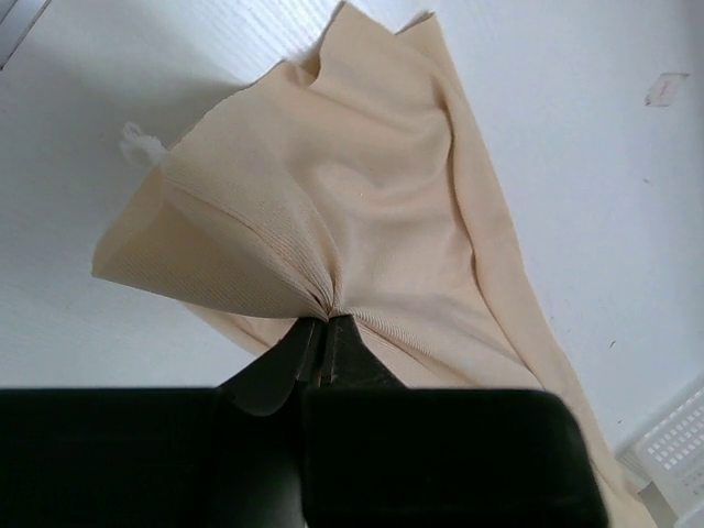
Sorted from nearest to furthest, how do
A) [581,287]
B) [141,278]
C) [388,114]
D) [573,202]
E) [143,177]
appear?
1. [141,278]
2. [143,177]
3. [388,114]
4. [573,202]
5. [581,287]

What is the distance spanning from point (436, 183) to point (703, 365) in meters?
0.577

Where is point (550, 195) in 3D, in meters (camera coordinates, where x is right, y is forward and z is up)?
(0.141, 0.292, 0.050)

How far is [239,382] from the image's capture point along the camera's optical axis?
0.084 m

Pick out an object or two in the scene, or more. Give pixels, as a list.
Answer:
- thin fabric (330, 221)

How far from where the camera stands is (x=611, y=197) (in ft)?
1.043

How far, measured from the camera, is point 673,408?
24.70 inches

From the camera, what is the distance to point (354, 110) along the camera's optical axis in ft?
0.683

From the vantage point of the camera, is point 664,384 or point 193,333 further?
point 664,384

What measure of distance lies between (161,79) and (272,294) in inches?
4.03

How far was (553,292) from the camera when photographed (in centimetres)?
35.5

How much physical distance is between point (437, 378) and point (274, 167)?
202 mm

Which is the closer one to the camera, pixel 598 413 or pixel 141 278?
pixel 141 278

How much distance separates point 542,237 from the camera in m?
0.312

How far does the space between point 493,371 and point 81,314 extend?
28.6cm

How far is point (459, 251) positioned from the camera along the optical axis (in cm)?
27.8

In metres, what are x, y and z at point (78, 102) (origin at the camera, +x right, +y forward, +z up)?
(-0.104, 0.167, 0.065)

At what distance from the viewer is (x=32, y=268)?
0.194m
